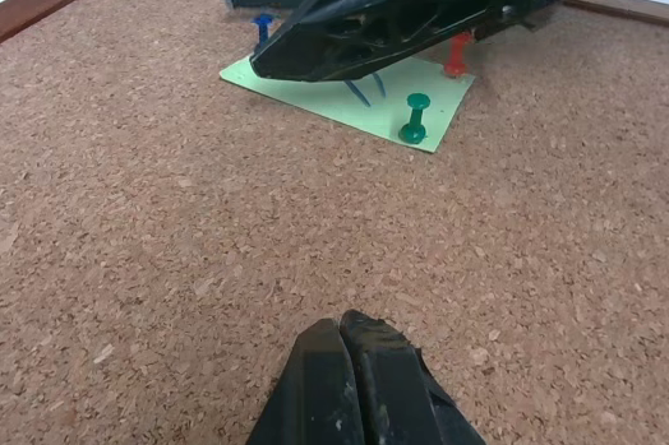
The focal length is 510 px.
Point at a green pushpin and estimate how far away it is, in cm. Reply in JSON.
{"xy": [413, 131], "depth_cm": 14.8}
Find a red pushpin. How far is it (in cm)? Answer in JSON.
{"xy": [456, 68], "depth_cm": 17.2}
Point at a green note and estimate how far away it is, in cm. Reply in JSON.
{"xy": [328, 100], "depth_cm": 16.2}
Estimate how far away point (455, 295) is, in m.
0.115
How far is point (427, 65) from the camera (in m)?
0.178
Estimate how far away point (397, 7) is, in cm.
14.0
